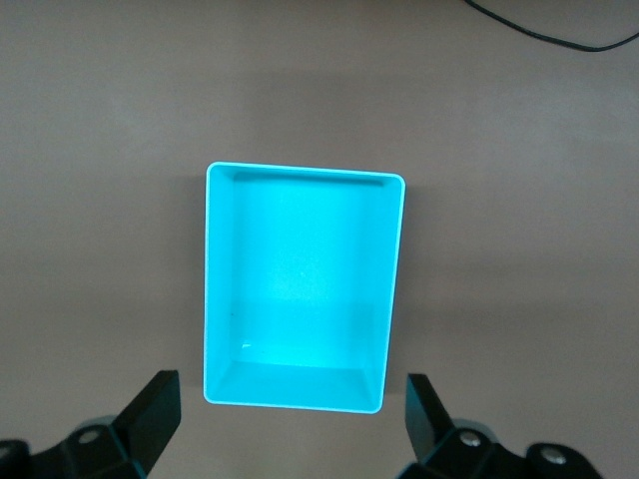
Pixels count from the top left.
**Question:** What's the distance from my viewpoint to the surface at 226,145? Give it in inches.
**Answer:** 20.8 inches or so.

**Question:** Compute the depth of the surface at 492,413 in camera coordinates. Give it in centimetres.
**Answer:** About 58.5 centimetres.

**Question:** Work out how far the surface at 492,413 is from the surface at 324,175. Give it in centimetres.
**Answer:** Somewhere around 44.1 centimetres.

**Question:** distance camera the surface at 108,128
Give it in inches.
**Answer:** I'd estimate 20.7 inches.

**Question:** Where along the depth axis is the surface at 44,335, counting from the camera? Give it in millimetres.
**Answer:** It's 576 millimetres away.

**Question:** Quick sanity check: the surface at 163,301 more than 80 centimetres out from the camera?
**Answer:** no

